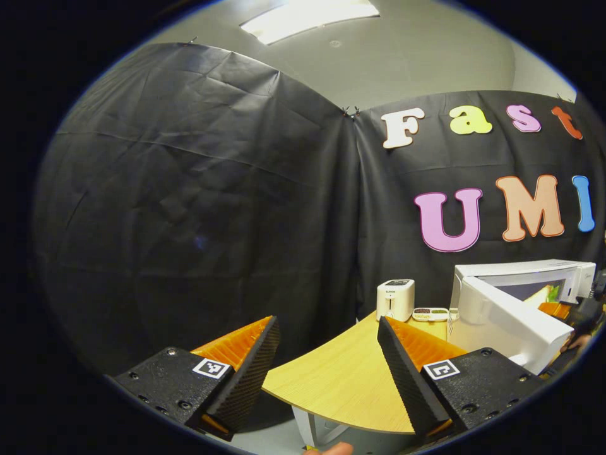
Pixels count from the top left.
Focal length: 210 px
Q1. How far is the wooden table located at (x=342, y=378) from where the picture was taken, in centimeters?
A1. That's 28.0 centimeters.

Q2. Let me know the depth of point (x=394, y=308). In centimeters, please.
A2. The camera is 60.0 centimeters from point (x=394, y=308).

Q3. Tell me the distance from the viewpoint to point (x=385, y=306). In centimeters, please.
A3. I'd estimate 61.9 centimeters.

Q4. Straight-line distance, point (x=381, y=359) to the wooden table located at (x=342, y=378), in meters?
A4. Around 0.128 meters, point to point.

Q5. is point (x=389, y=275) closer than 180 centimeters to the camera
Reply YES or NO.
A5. YES

